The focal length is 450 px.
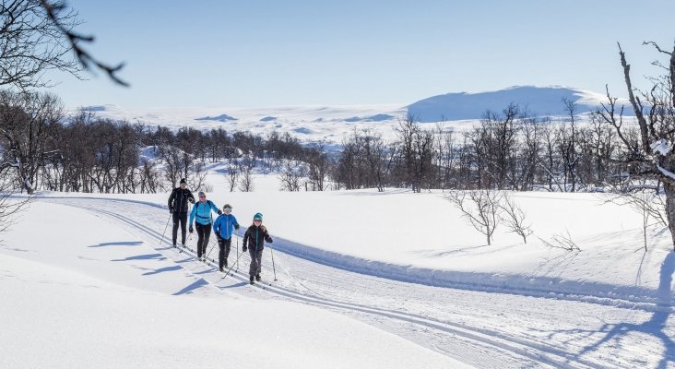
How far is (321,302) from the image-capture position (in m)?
9.30

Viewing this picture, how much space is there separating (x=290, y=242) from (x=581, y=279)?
968 cm

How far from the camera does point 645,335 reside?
6.75m

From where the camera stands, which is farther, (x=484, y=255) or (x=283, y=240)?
(x=283, y=240)

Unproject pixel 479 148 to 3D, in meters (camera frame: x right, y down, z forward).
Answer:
(18.32, -4.57, 58.28)

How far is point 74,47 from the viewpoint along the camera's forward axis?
2.32m

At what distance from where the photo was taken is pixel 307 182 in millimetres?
76062

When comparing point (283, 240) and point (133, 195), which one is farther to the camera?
point (133, 195)

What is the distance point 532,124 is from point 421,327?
71679 millimetres

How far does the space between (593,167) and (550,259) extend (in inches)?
2320

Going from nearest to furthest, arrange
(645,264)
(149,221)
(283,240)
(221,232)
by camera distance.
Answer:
(645,264)
(221,232)
(283,240)
(149,221)

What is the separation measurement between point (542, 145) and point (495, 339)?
69.1 metres

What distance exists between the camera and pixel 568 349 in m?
6.33

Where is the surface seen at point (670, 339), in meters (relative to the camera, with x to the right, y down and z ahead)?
(4.83, 2.24, 6.57)

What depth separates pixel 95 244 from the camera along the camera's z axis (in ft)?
48.4

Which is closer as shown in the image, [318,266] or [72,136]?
[318,266]

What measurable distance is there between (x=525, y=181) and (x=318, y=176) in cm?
3226

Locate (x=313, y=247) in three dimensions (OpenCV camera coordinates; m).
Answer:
(-0.82, 2.11, 15.13)

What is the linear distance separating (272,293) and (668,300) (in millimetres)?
7496

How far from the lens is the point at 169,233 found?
1775 cm

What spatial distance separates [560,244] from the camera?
1458cm

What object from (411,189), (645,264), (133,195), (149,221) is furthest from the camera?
(411,189)

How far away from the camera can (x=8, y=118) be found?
659 inches
